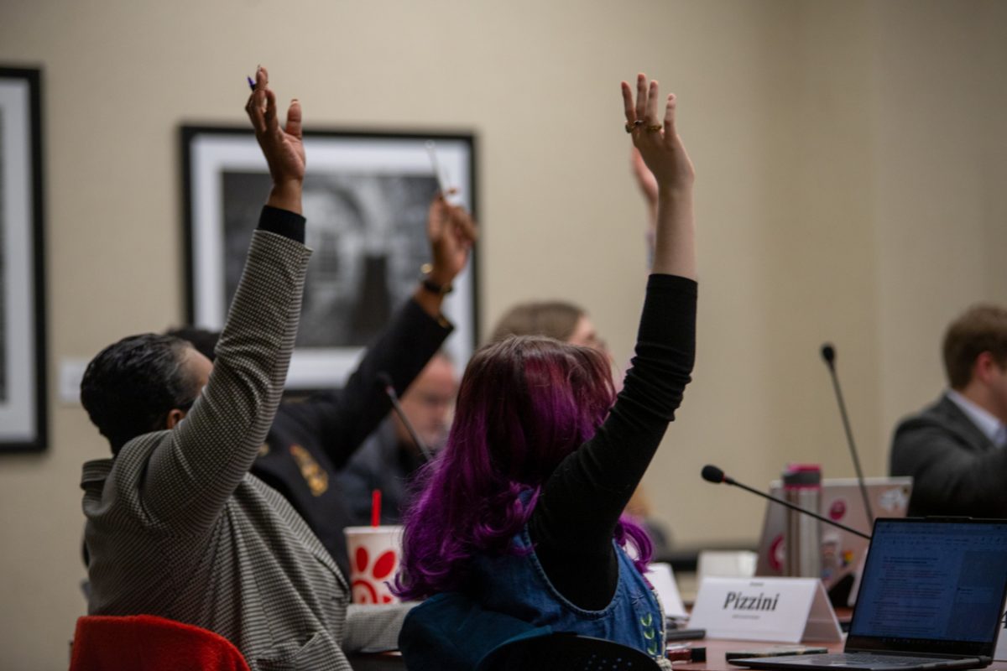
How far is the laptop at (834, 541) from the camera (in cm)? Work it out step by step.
Endpoints: (763, 514), (906, 514)
Actual size ≈ 25.5 cm
Apparent size = 906 - 763 = 143 px
Focal length ≈ 3500 px
Distance from the camera = focal length * actual size / apparent size = 3500 * 25.5 / 143 = 624.1 cm
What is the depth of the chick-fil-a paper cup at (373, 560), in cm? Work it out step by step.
Endpoints: (373, 526), (373, 604)
Actual size ≈ 13.1 cm
Apparent size = 604 - 526 = 78 px
Distance from the camera = focal length * actual size / apparent size = 3500 * 13.1 / 78 = 587.8 cm
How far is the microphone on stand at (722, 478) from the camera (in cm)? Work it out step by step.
Endpoints: (703, 467), (868, 539)
Actual size ≈ 29.6 cm
Apparent size = sqrt((868 - 703)^2 + (539 - 467)^2) = 180 px
Distance from the camera = focal length * actual size / apparent size = 3500 * 29.6 / 180 = 575.6 cm
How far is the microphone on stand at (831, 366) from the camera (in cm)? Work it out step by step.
Endpoints: (827, 342), (870, 527)
Actual size ≈ 34.2 cm
Apparent size = sqrt((870 - 827)^2 + (527 - 342)^2) = 190 px
Distance from the camera = focal length * actual size / apparent size = 3500 * 34.2 / 190 = 630.0 cm
